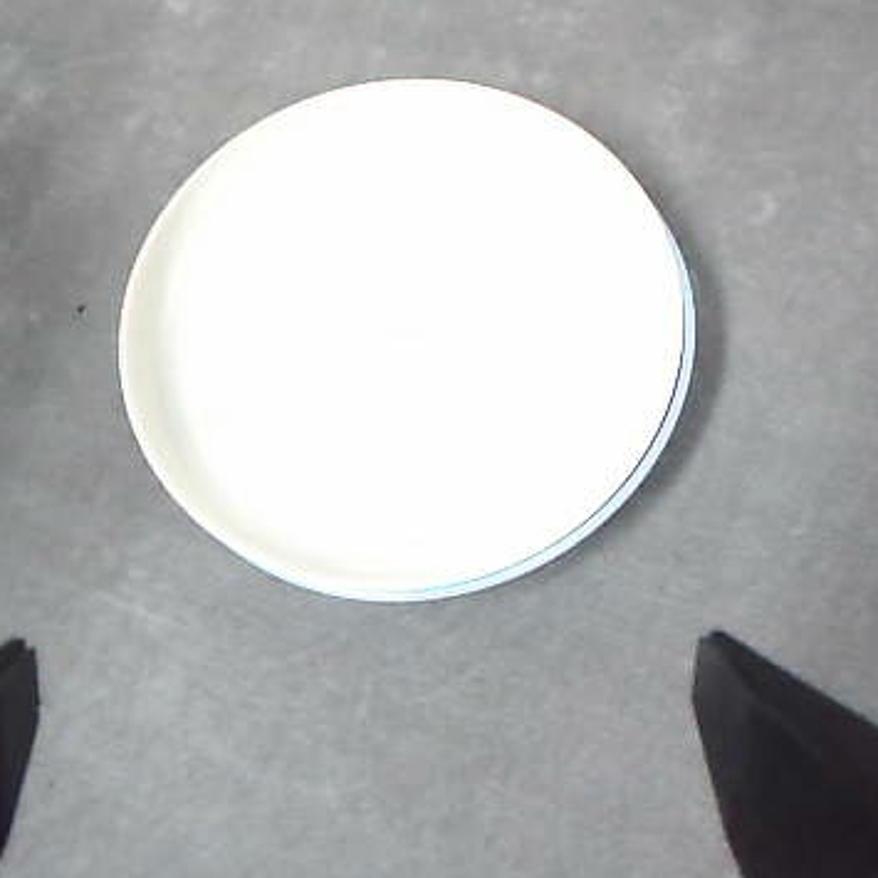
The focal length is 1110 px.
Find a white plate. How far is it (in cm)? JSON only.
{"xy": [409, 307], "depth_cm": 43.2}
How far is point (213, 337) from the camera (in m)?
0.44
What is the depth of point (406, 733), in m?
0.37
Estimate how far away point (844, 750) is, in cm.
9.3
